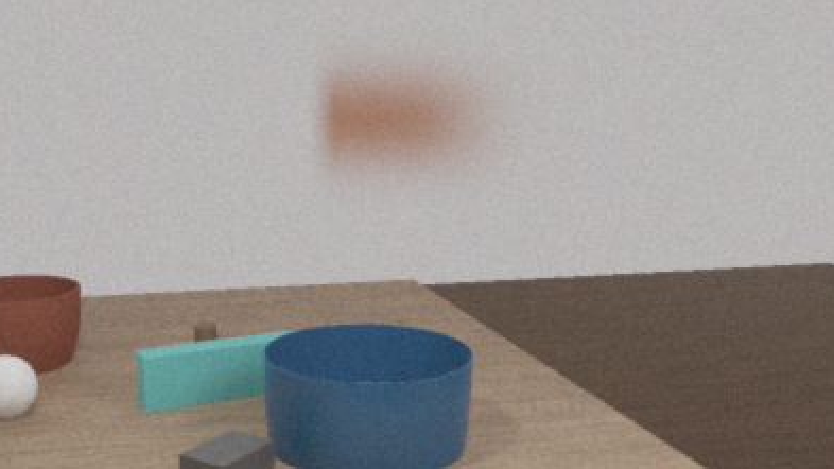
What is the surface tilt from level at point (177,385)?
90°.
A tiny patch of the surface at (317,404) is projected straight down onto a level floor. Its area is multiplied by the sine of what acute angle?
1°.
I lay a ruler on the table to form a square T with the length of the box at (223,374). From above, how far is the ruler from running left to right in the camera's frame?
58°.
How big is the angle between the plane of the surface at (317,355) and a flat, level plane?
89°.
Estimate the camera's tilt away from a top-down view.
80°.
